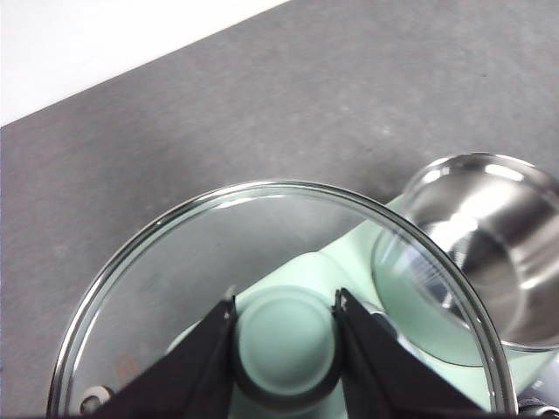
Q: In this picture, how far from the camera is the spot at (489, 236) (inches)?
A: about 15 inches
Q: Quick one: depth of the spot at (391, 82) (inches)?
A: about 22 inches
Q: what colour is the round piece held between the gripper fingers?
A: It's a muted green.
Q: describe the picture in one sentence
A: A black gripper holds a clear lid by its round knob over a dark grey surface, with a shiny bowl-like container and a pale mint-green object nearby.
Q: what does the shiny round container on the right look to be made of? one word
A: Metal
